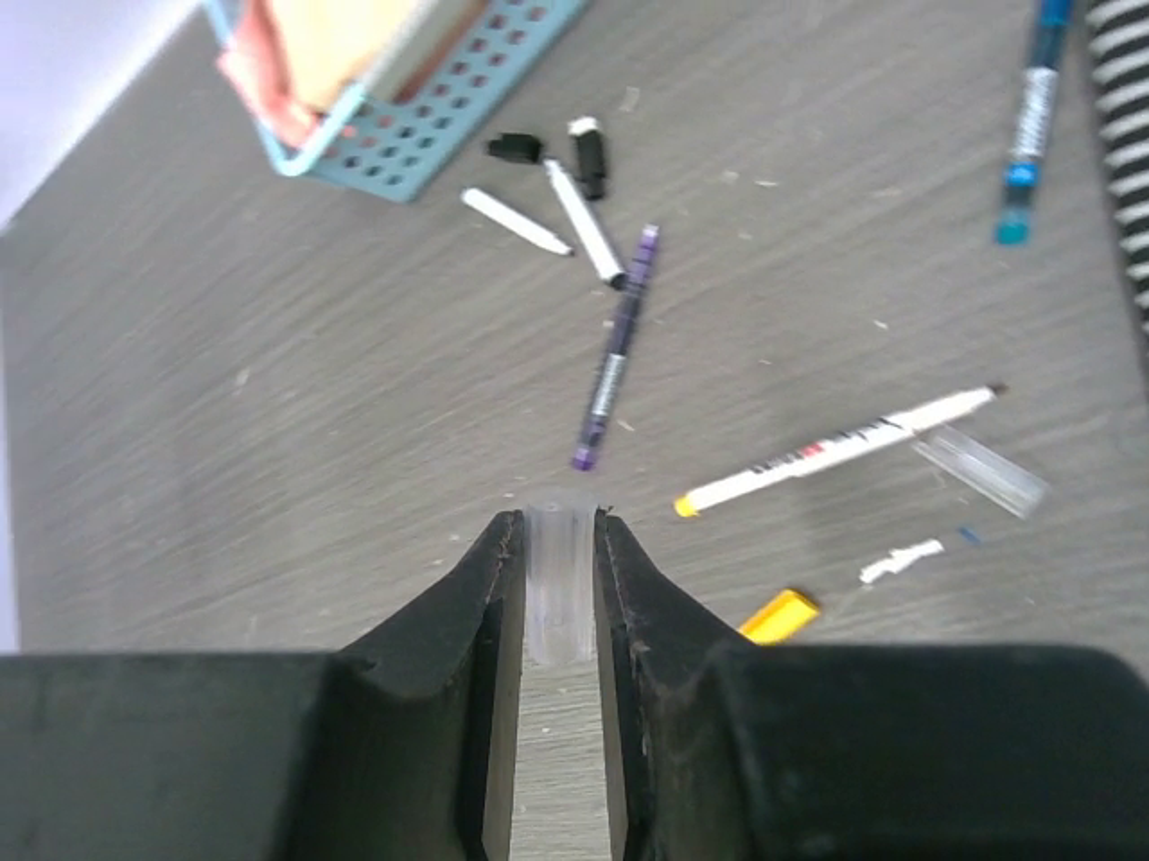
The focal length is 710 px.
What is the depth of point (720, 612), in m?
0.306
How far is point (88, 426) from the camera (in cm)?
64.4
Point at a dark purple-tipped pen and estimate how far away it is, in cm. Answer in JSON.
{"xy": [623, 330], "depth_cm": 33.2}
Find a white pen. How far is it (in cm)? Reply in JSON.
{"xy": [476, 198], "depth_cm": 38.5}
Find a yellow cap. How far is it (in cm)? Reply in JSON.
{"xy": [792, 610], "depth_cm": 27.9}
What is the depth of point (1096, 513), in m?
0.236
